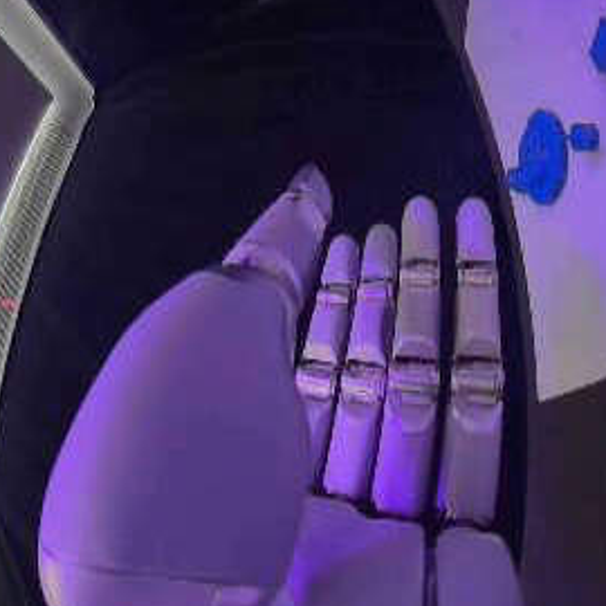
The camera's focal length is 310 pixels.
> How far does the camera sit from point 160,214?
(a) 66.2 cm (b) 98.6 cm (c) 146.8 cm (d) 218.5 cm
b
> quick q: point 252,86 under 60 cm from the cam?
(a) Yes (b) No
b
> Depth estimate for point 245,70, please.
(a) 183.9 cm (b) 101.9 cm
b
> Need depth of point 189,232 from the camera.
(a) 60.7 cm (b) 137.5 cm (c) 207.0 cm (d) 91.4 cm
d
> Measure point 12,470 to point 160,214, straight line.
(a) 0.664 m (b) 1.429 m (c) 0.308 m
b
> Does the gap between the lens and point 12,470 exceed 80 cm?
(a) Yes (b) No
a
